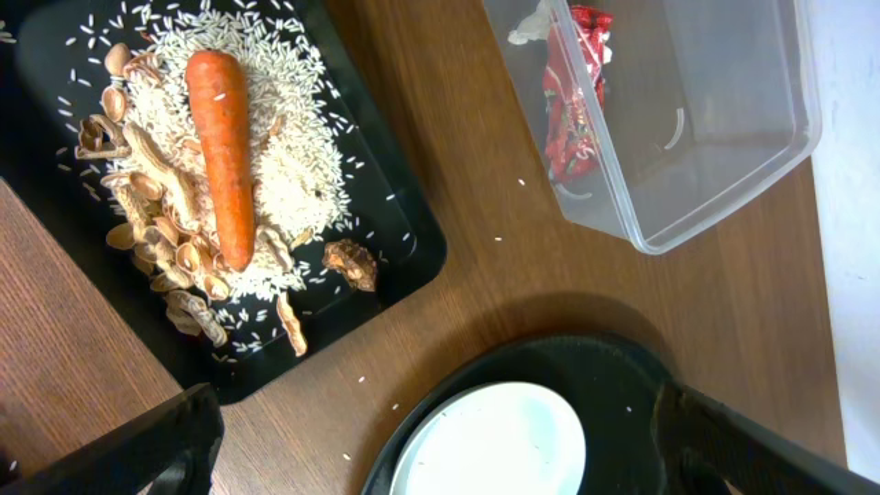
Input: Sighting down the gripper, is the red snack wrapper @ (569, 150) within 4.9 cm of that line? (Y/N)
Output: N
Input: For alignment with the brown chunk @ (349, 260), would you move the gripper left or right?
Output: left
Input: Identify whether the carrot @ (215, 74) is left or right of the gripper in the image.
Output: left
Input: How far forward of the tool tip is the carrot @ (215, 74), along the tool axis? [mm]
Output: 196 mm
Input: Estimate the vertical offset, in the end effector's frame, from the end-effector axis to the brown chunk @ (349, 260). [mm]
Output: 70 mm down
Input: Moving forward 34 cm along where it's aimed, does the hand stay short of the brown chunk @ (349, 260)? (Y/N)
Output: N
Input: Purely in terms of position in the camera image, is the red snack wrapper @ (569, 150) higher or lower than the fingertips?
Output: higher
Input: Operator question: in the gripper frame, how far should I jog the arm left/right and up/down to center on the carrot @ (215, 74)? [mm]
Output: 127 mm left / 50 mm up
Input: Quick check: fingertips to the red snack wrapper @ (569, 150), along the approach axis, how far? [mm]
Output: 242 mm
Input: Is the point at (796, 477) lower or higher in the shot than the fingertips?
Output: lower
